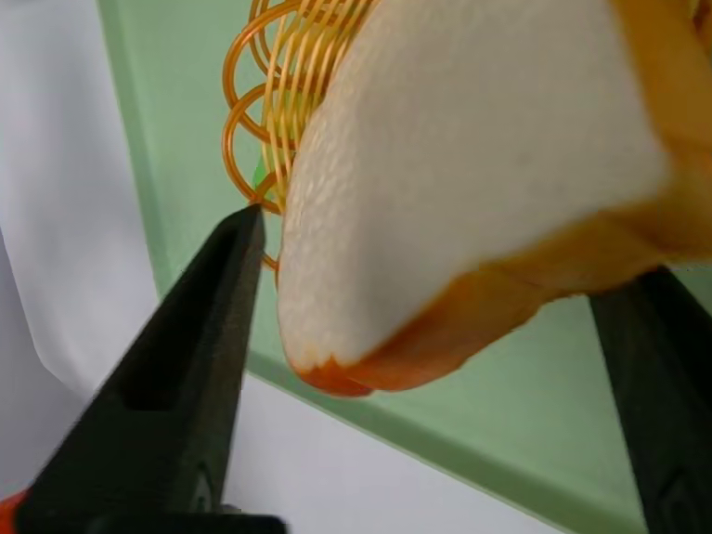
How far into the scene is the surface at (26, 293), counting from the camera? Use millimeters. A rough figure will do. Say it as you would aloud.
Six hundred ninety-seven millimetres
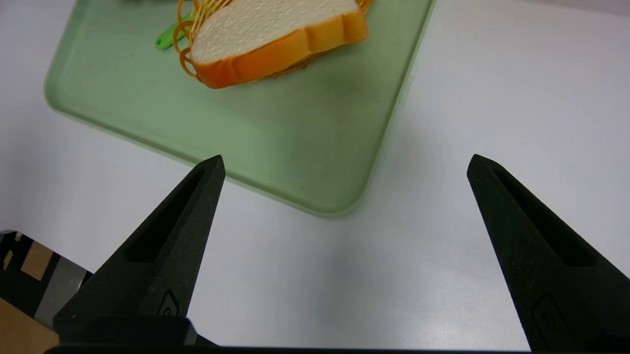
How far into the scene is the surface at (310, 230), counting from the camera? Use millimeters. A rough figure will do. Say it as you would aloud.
Two hundred seventy-seven millimetres
